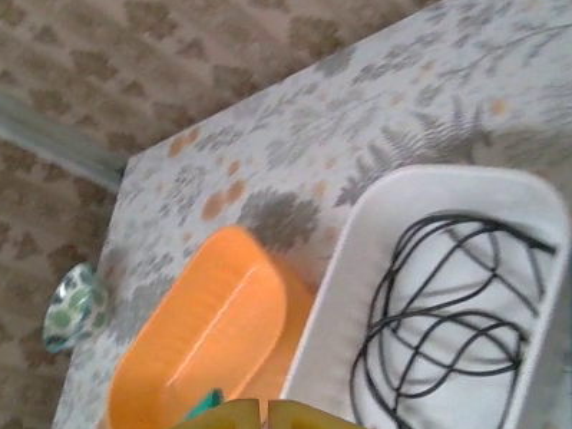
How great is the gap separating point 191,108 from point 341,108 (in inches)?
11.69

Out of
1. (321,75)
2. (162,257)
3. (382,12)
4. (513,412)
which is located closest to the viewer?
(513,412)

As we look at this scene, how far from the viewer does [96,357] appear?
0.747 m

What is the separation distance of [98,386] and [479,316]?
0.519 m

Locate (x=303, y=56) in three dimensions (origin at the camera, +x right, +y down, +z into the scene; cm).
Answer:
(2.0, -19.0, 67.8)

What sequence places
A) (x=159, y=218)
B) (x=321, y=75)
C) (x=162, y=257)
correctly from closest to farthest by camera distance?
(x=321, y=75)
(x=162, y=257)
(x=159, y=218)

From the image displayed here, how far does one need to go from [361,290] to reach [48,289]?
2.056 ft

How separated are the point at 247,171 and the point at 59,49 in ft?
1.015

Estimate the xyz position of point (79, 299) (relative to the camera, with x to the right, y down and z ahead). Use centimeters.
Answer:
(-30.1, 12.3, 79.8)

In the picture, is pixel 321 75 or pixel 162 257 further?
pixel 162 257

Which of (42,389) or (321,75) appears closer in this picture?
(321,75)

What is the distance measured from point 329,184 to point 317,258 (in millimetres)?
79

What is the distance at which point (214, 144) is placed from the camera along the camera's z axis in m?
0.754

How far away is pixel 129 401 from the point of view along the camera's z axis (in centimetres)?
56.8

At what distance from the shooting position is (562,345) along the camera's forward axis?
0.323 meters

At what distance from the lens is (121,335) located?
728 millimetres

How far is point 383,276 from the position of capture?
1.462 feet

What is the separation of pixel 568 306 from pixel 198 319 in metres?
0.370

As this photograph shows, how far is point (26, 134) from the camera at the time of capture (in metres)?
0.887

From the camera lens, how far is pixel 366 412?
423 millimetres

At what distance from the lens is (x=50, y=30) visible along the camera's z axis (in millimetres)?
694

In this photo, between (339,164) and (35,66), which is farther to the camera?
(35,66)

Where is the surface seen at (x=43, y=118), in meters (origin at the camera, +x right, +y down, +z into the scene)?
(-0.393, -0.156, 0.886)
